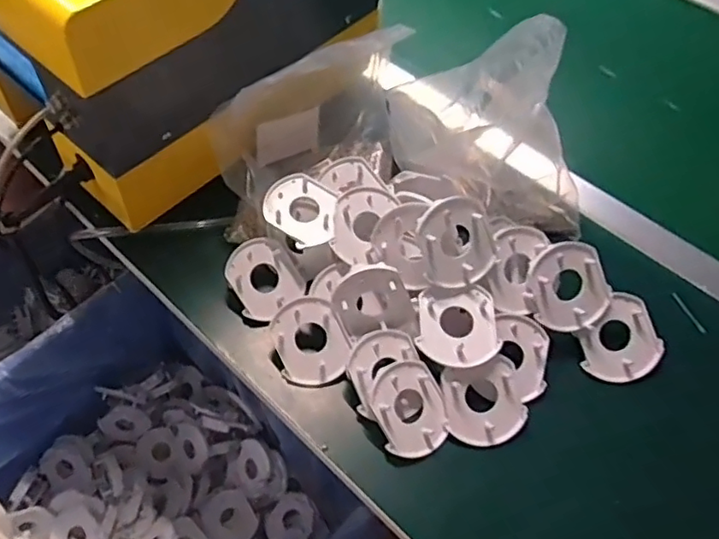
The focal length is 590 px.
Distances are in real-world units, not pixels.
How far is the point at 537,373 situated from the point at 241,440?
0.44 metres

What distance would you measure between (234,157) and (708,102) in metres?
0.90

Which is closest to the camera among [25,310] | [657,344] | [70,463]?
[657,344]

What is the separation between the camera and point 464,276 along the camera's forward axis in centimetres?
48.3

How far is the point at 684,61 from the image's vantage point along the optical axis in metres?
1.04

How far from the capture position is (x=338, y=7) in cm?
57.3

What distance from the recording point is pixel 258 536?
0.74 metres

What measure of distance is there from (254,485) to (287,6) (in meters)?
0.56

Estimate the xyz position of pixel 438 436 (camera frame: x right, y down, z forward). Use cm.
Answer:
(5.8, 13.0, 46.6)

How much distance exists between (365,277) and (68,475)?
21.36 inches

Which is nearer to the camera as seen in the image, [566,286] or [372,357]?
[372,357]

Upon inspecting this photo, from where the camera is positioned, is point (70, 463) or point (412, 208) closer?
point (412, 208)

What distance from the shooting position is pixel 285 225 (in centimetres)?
49.9

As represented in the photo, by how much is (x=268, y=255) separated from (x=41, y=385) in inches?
14.31

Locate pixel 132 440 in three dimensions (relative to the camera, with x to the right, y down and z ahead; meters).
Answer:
(-0.309, 0.233, 0.768)

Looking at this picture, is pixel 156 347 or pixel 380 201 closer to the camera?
pixel 380 201

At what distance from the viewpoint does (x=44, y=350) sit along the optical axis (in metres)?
0.64

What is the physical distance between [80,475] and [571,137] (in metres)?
1.19

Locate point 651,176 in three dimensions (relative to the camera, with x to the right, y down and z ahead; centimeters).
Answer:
(59.5, -19.2, 131.8)

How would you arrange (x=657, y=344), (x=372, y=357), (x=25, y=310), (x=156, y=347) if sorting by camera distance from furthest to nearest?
1. (x=25, y=310)
2. (x=156, y=347)
3. (x=657, y=344)
4. (x=372, y=357)

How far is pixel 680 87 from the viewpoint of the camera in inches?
43.05

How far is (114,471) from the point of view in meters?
0.73

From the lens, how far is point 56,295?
1.04 meters
